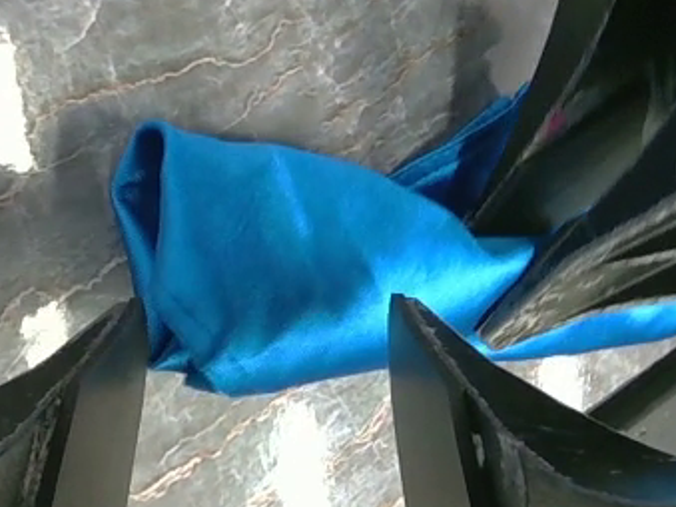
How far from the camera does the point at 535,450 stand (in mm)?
80

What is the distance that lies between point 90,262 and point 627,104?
13.6cm

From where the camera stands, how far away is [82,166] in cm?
15.6

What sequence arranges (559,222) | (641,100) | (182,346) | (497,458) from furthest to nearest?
1. (559,222)
2. (641,100)
3. (182,346)
4. (497,458)

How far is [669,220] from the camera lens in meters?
0.185

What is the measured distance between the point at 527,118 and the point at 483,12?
45 mm

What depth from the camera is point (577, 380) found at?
315mm

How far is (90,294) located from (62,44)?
5.2 cm

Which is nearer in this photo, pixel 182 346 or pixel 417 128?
pixel 182 346

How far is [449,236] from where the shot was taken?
18.5 cm

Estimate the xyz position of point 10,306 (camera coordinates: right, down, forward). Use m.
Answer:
(-0.065, 0.011, 0.152)

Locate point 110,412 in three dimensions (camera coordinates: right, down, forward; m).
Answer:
(-0.033, 0.023, 0.113)

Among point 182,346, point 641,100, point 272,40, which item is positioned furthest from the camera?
point 641,100

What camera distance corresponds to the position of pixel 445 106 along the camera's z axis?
0.739 feet

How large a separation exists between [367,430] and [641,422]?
0.589 feet

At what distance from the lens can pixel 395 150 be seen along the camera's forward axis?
0.216 metres

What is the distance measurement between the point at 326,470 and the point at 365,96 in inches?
4.17

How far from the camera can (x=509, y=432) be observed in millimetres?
86

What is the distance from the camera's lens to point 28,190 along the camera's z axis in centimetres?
14.9

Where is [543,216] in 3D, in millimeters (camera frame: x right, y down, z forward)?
(57, -10, 222)

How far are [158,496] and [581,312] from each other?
118mm

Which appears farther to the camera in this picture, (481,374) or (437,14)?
(437,14)

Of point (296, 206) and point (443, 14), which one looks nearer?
point (296, 206)
